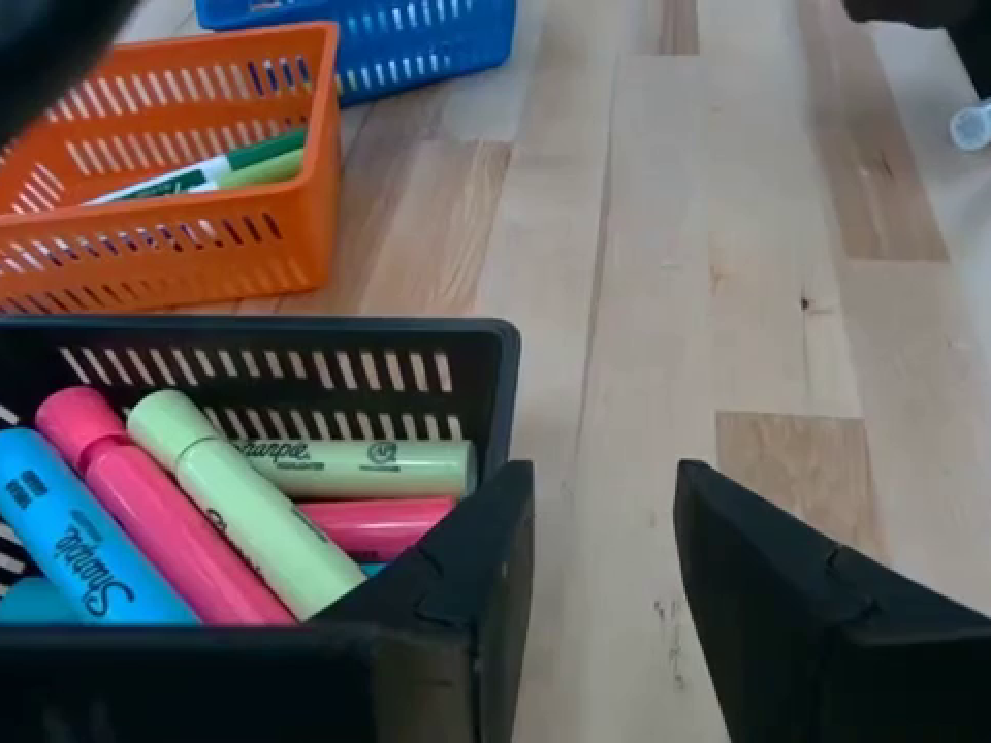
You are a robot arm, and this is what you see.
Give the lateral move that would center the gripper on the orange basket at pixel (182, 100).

Left 170 mm

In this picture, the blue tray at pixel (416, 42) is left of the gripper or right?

Left

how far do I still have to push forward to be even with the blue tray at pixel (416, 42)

262 mm

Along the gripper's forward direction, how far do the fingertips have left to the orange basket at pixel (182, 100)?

215 mm

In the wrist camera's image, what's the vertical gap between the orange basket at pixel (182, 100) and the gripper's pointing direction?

Up 71 mm

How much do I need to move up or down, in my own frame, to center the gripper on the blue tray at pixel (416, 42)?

Up 98 mm

